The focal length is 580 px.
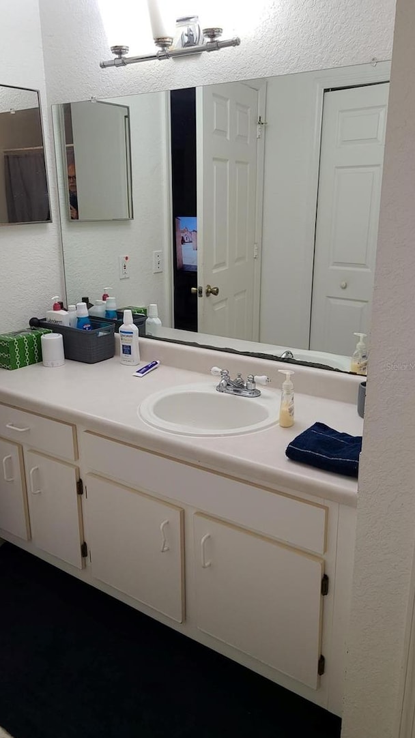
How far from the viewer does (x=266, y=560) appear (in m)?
1.44

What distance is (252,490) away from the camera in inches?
56.0

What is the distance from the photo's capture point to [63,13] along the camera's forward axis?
6.83 feet

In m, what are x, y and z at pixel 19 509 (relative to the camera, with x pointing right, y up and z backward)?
(-0.67, -0.50, -2.04)

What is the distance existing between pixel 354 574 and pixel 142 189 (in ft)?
4.96

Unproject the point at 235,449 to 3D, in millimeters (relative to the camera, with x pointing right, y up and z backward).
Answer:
(70, -205, -1458)

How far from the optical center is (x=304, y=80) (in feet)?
5.40

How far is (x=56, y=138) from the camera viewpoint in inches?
89.3

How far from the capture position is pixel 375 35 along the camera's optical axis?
1504 mm

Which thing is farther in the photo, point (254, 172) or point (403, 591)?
point (254, 172)

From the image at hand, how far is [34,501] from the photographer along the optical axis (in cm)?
198

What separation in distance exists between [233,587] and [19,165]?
1.66 m

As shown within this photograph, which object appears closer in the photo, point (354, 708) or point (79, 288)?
point (354, 708)

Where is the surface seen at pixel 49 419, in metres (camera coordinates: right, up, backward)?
(-0.50, -0.16, -1.83)

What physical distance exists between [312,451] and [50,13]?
6.15 feet

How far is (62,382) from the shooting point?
6.53ft

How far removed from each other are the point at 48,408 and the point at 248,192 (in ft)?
3.05

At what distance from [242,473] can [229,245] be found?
84 centimetres

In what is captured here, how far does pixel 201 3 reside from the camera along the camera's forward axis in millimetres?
1758

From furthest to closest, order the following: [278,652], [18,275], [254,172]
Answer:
[18,275], [254,172], [278,652]

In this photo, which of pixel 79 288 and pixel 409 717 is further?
pixel 79 288

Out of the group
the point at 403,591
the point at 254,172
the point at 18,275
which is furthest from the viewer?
the point at 18,275

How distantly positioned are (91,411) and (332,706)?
1017 mm
